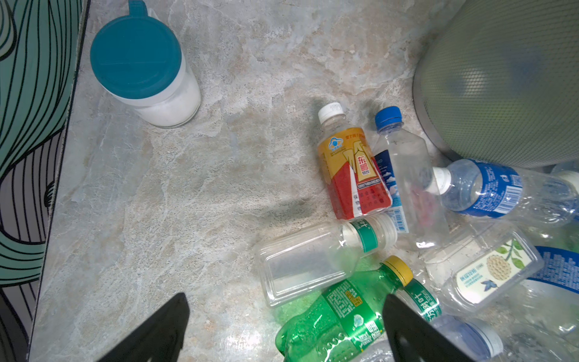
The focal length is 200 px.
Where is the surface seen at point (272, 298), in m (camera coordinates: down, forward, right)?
(0.098, 0.190, -0.012)

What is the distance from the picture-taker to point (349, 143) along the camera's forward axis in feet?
0.738

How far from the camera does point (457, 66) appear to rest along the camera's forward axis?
22.9 centimetres

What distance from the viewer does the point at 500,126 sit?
222 mm

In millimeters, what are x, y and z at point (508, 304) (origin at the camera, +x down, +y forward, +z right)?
(142, 263, 290)

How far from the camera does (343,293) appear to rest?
21.0cm

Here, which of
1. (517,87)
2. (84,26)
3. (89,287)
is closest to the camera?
(517,87)

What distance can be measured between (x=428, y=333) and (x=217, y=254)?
0.229 m

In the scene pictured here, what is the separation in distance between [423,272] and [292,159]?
21.8cm

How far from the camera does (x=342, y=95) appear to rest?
296mm

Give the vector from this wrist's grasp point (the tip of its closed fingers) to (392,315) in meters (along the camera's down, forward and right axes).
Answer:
(0.000, -0.009, 0.046)

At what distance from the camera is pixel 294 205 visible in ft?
0.877

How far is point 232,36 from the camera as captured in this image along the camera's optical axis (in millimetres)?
300

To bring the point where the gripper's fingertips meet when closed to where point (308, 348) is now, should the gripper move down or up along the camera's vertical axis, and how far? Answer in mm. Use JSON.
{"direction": "down", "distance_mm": 95}

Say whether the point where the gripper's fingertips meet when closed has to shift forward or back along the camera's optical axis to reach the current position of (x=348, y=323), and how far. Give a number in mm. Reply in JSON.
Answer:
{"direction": "forward", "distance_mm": 100}

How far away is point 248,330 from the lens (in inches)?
9.49

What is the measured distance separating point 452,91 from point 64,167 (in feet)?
1.598

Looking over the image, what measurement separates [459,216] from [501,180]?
72 mm

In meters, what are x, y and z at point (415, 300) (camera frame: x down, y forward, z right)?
(0.117, 0.221, 0.142)

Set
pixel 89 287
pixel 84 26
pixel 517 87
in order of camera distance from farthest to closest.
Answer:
pixel 84 26
pixel 89 287
pixel 517 87

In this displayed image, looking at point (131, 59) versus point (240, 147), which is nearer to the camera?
point (131, 59)

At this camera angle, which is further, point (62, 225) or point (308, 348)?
point (62, 225)

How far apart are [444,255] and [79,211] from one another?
0.462m

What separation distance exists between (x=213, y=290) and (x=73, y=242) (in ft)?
0.579

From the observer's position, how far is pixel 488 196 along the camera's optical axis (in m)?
0.223

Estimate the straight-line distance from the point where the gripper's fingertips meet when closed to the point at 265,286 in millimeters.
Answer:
105
